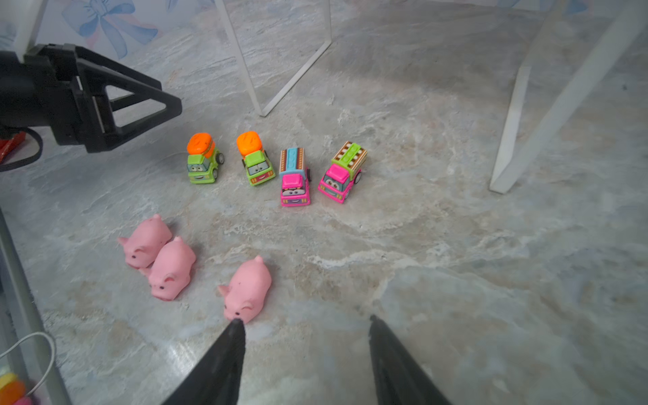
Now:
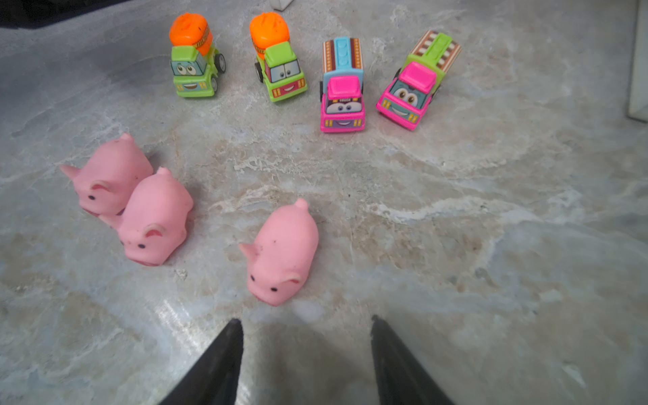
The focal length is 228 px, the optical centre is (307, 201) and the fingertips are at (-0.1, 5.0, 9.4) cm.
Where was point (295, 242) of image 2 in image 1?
[252, 283]
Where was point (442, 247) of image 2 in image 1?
[353, 285]
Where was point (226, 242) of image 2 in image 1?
[215, 284]
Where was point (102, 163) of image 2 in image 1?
[141, 235]
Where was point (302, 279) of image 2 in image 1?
[255, 307]
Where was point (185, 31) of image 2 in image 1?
[197, 146]
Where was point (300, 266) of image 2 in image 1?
[254, 299]
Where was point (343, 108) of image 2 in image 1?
[292, 193]
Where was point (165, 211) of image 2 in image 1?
[177, 264]
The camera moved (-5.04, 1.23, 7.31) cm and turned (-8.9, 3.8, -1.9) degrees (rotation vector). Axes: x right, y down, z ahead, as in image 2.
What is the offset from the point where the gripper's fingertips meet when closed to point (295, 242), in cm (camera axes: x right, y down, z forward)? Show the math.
Match in image 1: (252, 283)
Lens distortion: small
Without the rotation = (252, 283) rotated by (8.9, -3.8, 1.9) degrees = (236, 244)
Disparity in x = 236 − 295 = -59 px
Pixels from centre = 236 − 307 = -71 px
Depth = (focal length × move right − pixels from centre × move ahead) / disparity = (228 × (-5.04) − (-71) × 7.31) / (-59) = (-1149.12 − (-519.01)) / (-59) = -630.11 / (-59) = 10.7 cm
Right of the camera = (x − centre x) × depth / focal length = (295 − 307) × 10.7 / 228 = -0.6 cm
Down from the camera = (y − centre y) × depth / focal length = (242 − 201) × 10.7 / 228 = 1.9 cm
Offset = (right, down, depth) − fingertips = (-0.6, 1.9, 10.7) − (-0.1, 5.0, 9.4) = (-0.5, -3.1, 1.3) cm
Would closing now pinch that exact spot? no
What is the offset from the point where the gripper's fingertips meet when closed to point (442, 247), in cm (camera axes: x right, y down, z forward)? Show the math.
Match in image 1: (353, 285)
Lens distortion: small
Without the rotation = (353, 285) rotated by (8.9, -3.8, 1.9) degrees = (334, 247)
Disparity in x = 334 − 442 = -108 px
Pixels from centre = 334 − 307 = 27 px
Depth = (focal length × move right − pixels from centre × move ahead) / disparity = (228 × (-5.04) − 27 × 7.31) / (-108) = (-1149.12 − 197.37) / (-108) = -1346.49 / (-108) = 12.5 cm
Right of the camera ≈ 7.5 cm
Down from the camera ≈ 2.4 cm
Offset = (right, down, depth) − fingertips = (7.5, 2.4, 12.5) − (-0.1, 5.0, 9.4) = (7.6, -2.6, 3.1) cm
Would closing now pinch that exact spot? no
